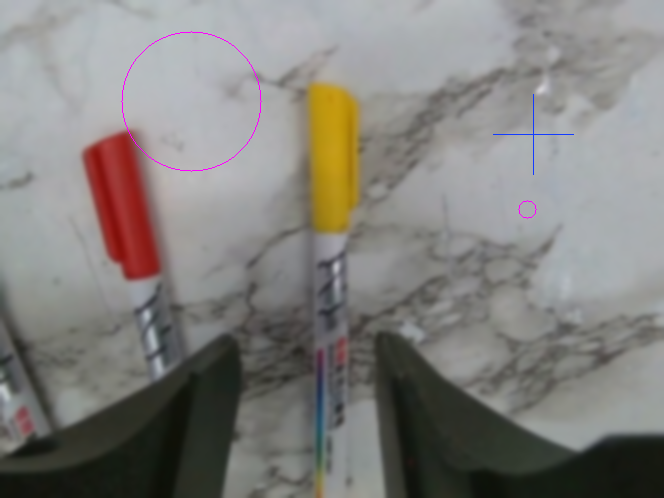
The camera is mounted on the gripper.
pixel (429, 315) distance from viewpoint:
179 millimetres.
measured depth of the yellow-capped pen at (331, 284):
164 millimetres.
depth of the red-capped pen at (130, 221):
156 millimetres.
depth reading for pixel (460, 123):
169 millimetres.
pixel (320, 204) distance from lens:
160 millimetres.
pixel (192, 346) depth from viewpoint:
174 millimetres.
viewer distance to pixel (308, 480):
186 millimetres.
